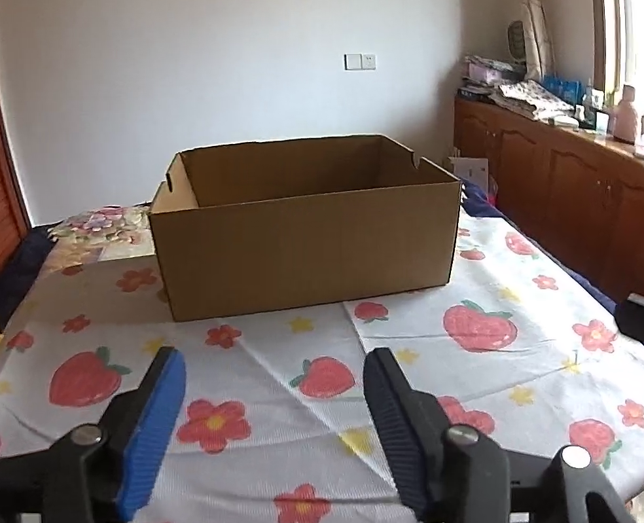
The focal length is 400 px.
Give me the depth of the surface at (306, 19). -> The surface at (306, 19) lies at roughly 175.7 cm from the camera.
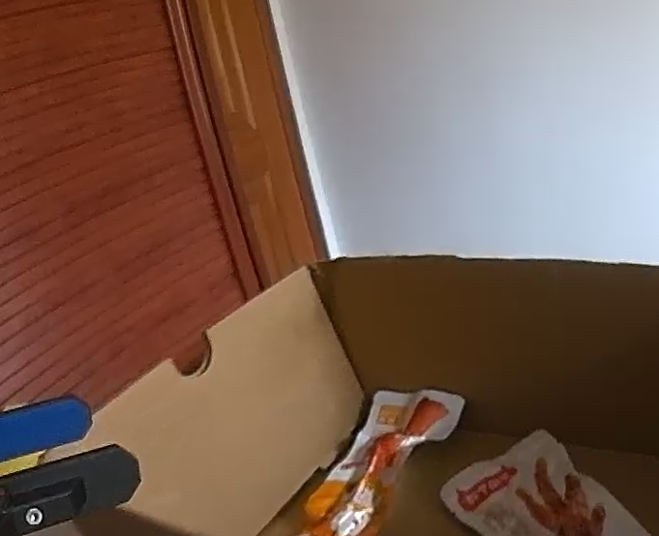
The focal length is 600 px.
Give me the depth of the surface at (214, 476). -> The surface at (214, 476) lies at roughly 32.8 cm from the camera.
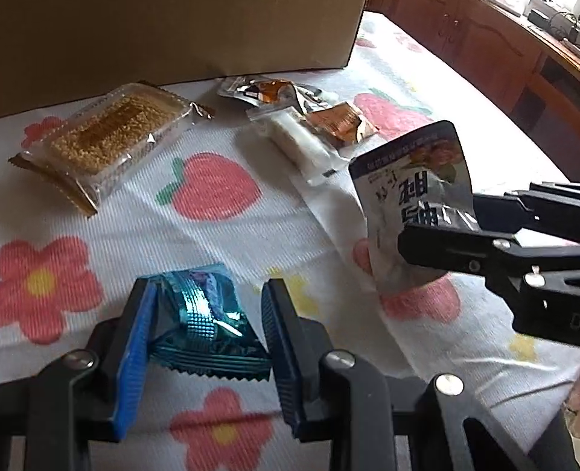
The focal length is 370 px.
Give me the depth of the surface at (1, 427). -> The surface at (1, 427) lies at roughly 5.4 cm from the camera.
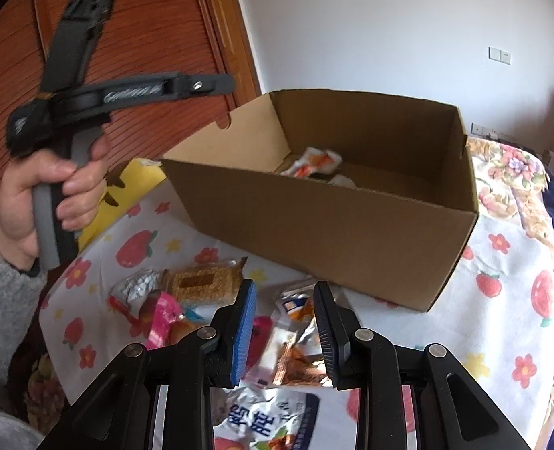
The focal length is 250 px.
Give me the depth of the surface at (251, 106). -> The surface at (251, 106) lies at roughly 35.7 cm from the camera.
